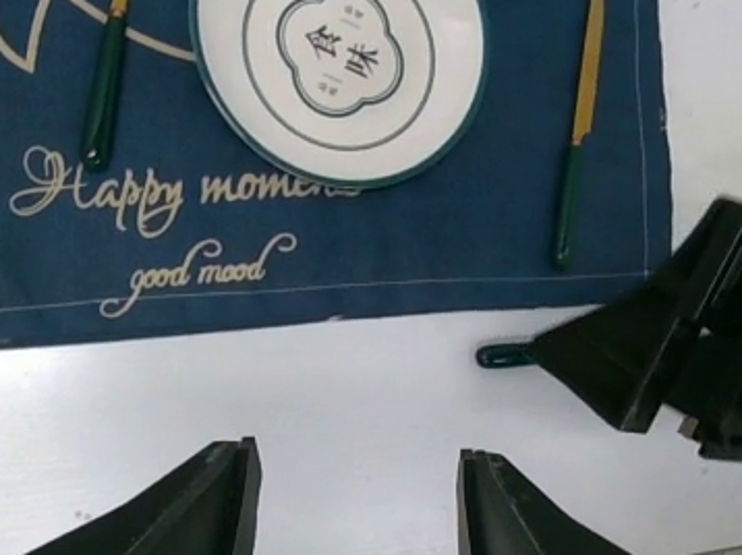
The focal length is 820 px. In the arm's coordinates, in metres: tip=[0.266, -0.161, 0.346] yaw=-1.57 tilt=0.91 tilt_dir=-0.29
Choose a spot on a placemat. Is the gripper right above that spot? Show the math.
Placemat: at (189, 237)
Spot straight below the gripper: (169, 388)
Error right in the image ≈ 0.010 m
Error up in the image ≈ 0.085 m
Image right, in the arm's axes = (cos(yaw), sin(yaw)) = (cos(-1.57), sin(-1.57)) = (0.001, -1.000)
Image up, in the arm's axes = (-sin(yaw), cos(yaw)) = (1.000, 0.001)
Move = error right * image right + error up * image up = 0.010 * (0.001, -1.000) + 0.085 * (1.000, 0.001) = (0.085, -0.010) m
New position = tip + move = (0.266, -0.161) + (0.085, -0.010) = (0.351, -0.171) m
Distance to move = sqrt(0.085^2 + (-0.010)^2) = 0.086 m
Lined up (within 0.02 m)? 0.086 >= 0.02, so no
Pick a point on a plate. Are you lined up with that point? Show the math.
Plate: at (336, 13)
Spot straight below the gripper: (169, 388)
Error right in the image ≈ 0.093 m
Error up in the image ≈ 0.221 m
Image right, in the arm's axes = (cos(yaw), sin(yaw)) = (cos(-1.57), sin(-1.57)) = (0.001, -1.000)
Image up, in the arm's axes = (-sin(yaw), cos(yaw)) = (1.000, 0.001)
Move = error right * image right + error up * image up = 0.093 * (0.001, -1.000) + 0.221 * (1.000, 0.001) = (0.221, -0.093) m
New position = tip + move = (0.266, -0.161) + (0.221, -0.093) = (0.487, -0.254) m
Distance to move = sqrt(0.221^2 + (-0.093)^2) = 0.240 m
Lined up (within 0.02 m)? 0.240 >= 0.02, so no
